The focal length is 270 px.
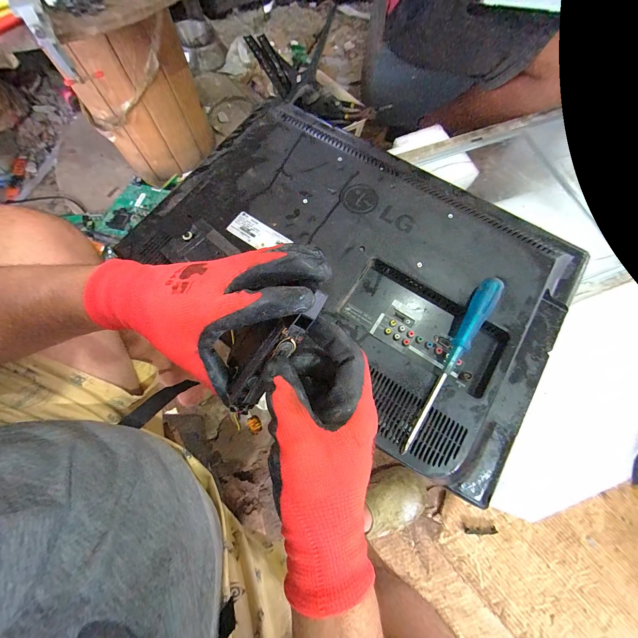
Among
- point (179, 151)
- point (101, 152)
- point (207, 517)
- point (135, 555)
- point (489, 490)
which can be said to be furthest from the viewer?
point (101, 152)

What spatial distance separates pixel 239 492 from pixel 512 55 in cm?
105.0

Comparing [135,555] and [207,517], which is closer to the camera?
[135,555]

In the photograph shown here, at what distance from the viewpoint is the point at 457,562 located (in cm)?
56.9

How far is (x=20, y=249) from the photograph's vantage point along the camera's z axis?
1.011 feet

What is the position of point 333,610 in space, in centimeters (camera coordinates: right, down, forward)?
(0.8, 15.9, 14.9)

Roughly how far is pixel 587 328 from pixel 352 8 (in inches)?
60.43

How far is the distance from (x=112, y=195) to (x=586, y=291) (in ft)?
4.056

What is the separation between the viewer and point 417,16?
2.113 feet

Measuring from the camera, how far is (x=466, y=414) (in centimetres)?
32.9

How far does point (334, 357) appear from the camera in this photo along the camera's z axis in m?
0.209

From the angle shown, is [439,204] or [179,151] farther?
[179,151]

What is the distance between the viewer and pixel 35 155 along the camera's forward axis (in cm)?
96.1

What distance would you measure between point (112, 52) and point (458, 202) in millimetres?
780

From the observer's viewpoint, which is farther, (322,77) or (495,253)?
(322,77)

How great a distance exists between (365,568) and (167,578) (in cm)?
16.2

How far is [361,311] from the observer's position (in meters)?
0.390

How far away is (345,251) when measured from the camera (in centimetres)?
39.8

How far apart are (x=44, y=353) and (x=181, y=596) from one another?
296mm

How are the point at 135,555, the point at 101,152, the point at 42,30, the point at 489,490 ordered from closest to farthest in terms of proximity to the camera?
the point at 135,555
the point at 489,490
the point at 42,30
the point at 101,152

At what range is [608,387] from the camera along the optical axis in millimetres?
416

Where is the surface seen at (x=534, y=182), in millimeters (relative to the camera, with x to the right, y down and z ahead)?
(442, -281, 563)

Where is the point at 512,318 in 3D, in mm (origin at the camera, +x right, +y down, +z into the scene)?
(259, 0, 367)
